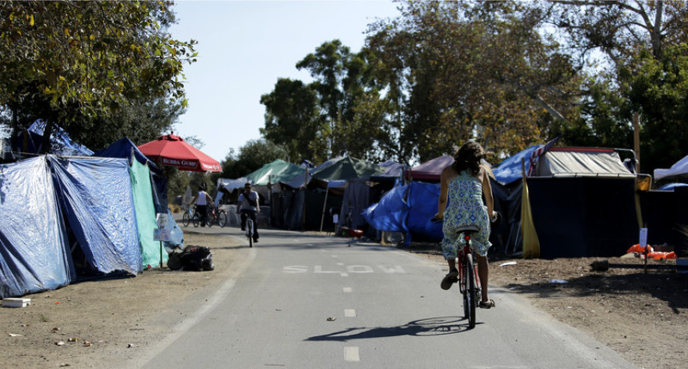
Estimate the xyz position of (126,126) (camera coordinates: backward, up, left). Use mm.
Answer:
(-20109, 1761, 6639)

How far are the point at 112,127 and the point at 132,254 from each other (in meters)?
8.70

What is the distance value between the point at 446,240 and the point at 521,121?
85.1 feet

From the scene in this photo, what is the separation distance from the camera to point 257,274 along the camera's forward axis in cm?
1222

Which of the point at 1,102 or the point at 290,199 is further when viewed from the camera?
the point at 290,199

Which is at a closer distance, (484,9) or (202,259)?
(202,259)

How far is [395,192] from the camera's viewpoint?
69.1ft

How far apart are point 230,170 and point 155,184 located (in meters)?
58.0

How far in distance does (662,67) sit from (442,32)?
37.2ft

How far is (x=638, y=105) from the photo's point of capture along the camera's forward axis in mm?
20297

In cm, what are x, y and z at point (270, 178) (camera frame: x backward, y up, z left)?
(-3756, 37, 423)

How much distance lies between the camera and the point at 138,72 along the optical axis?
404 inches

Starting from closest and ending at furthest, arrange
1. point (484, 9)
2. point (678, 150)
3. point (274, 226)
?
1. point (678, 150)
2. point (484, 9)
3. point (274, 226)

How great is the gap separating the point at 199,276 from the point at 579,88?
2534cm

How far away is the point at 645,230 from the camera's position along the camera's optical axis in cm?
1075

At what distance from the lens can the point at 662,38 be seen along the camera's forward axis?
1062 inches

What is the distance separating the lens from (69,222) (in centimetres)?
1056

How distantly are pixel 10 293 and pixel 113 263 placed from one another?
254 cm

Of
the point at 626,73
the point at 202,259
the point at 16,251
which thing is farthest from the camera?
the point at 626,73

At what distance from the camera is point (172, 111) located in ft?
75.4

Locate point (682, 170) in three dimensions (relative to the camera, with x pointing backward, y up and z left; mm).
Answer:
(-12469, 273, -6406)

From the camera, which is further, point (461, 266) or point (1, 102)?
point (1, 102)

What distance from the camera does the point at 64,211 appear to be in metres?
10.6
